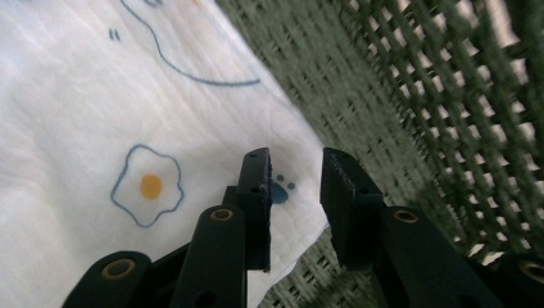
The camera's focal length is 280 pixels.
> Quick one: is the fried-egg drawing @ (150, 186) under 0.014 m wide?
no
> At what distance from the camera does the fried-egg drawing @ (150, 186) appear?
11.3 cm
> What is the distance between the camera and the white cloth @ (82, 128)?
10.1 cm
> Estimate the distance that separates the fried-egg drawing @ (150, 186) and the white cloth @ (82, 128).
3.2 cm
